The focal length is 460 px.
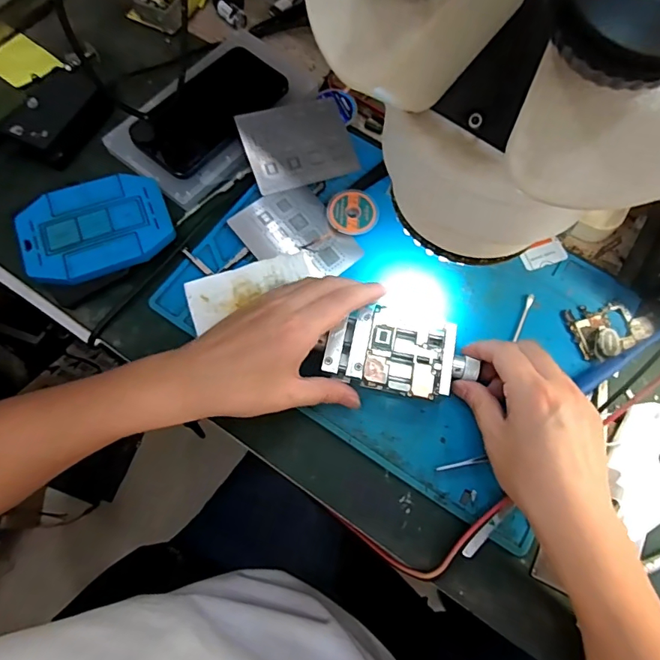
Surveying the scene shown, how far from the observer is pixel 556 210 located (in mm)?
193

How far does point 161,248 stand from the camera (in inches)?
15.50

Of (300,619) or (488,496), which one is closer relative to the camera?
(488,496)

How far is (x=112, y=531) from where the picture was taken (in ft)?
3.363

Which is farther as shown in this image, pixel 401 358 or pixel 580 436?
pixel 401 358

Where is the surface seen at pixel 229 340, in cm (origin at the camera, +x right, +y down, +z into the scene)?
(-6.6, 0.7, 30.7)

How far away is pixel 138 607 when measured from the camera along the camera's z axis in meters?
0.325

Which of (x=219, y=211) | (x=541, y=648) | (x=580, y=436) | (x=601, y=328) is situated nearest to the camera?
(x=580, y=436)

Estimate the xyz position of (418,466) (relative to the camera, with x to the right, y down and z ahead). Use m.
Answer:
(0.067, 0.102, 0.344)

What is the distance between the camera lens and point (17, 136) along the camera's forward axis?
408 mm

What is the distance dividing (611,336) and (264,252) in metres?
0.295

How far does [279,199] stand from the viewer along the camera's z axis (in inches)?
16.39

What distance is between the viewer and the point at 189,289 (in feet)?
1.270

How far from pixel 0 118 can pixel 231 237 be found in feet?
0.768

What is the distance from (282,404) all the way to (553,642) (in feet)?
0.806

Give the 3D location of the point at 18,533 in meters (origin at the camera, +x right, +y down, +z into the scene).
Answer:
(-0.639, 0.418, 0.978)

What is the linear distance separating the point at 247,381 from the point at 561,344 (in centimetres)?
25.8

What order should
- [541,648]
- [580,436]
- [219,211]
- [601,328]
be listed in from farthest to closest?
[219,211] > [601,328] > [541,648] > [580,436]

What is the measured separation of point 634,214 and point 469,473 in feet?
0.962

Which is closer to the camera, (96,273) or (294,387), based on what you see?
(294,387)

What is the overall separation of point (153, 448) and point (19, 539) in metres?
0.301

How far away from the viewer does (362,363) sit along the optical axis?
1.123ft

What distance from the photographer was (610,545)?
25.8cm
